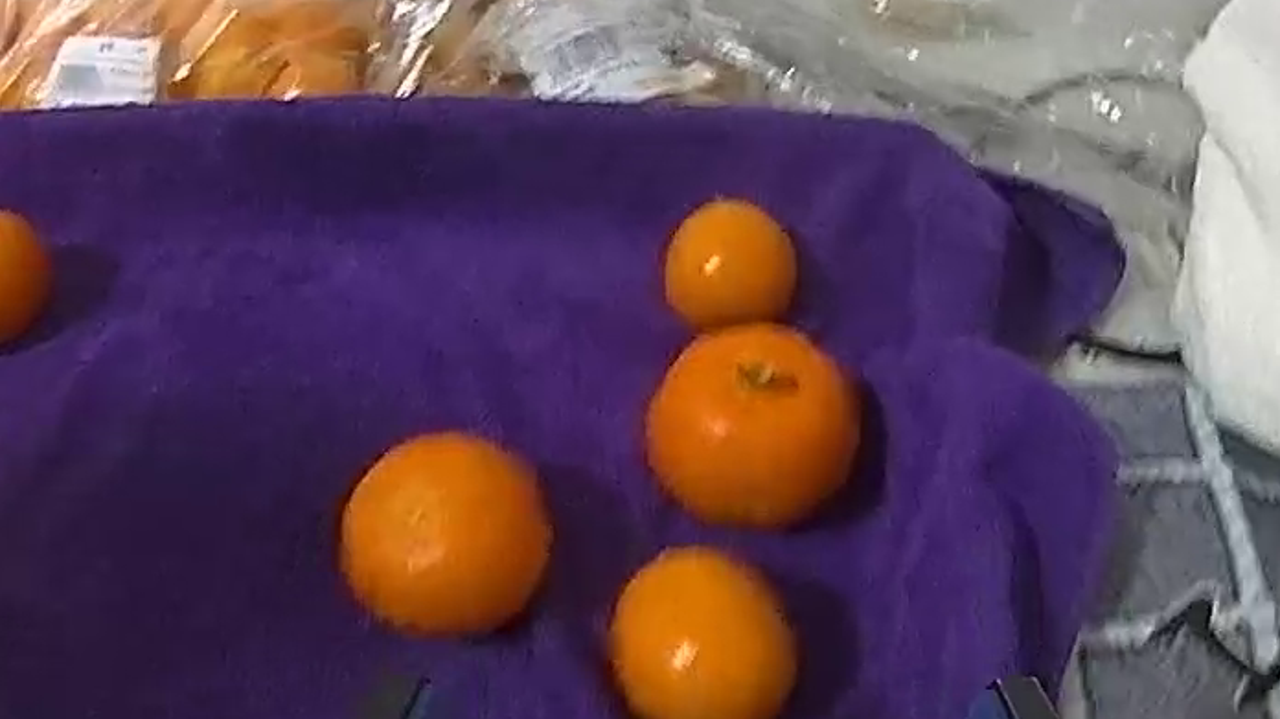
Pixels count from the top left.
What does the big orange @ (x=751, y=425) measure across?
Roughly 4.3 centimeters
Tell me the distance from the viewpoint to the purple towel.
Roughly 21.5 centimeters
